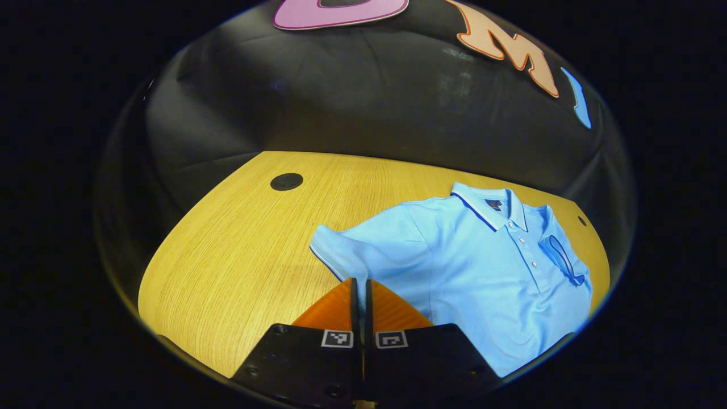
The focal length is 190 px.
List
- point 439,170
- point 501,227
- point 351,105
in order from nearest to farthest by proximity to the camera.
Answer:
point 501,227 → point 351,105 → point 439,170

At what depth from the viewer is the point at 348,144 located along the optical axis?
33.9 cm

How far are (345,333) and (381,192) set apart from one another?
21.8 centimetres

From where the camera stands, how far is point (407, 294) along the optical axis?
0.144 meters

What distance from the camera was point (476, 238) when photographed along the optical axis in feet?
0.663

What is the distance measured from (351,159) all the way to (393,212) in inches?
6.84

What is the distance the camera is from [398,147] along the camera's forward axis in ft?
1.096

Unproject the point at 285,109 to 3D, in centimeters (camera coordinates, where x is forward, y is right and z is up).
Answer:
(28.1, -15.1, 22.0)

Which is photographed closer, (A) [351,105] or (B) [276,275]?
(B) [276,275]

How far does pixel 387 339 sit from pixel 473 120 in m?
0.392

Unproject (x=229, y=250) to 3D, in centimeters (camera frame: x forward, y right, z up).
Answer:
(15.6, -14.7, -5.2)

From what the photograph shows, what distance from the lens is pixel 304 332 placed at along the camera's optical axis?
0.207ft

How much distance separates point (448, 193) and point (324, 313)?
0.275 meters

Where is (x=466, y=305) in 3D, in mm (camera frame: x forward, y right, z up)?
(132, 101, -108)

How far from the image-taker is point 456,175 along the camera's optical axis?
338 millimetres

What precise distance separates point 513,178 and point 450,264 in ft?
1.236

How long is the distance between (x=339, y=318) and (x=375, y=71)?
0.362 metres

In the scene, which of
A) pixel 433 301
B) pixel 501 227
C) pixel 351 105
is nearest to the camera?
pixel 433 301

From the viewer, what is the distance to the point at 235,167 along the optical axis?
0.363m

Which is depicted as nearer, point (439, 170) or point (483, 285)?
point (483, 285)

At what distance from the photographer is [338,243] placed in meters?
0.176

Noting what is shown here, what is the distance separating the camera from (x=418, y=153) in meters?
0.338
